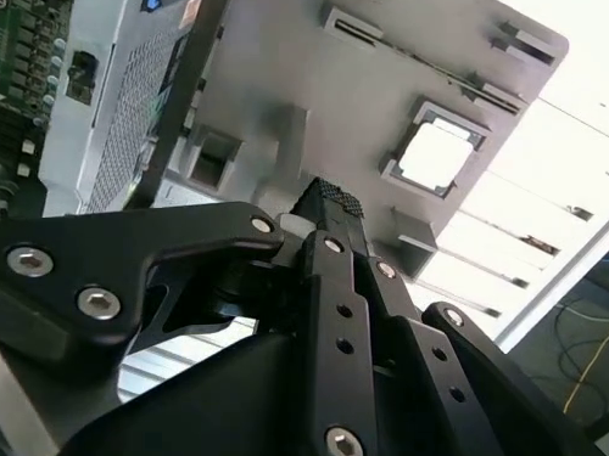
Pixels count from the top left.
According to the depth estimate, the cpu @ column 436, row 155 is 0.349 m from the camera.
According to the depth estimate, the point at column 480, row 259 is 0.421 m from the camera.
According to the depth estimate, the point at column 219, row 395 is 0.073 m from the camera.
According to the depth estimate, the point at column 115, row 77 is 0.191 m from the camera.
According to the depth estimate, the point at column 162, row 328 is 0.106 m from the camera.
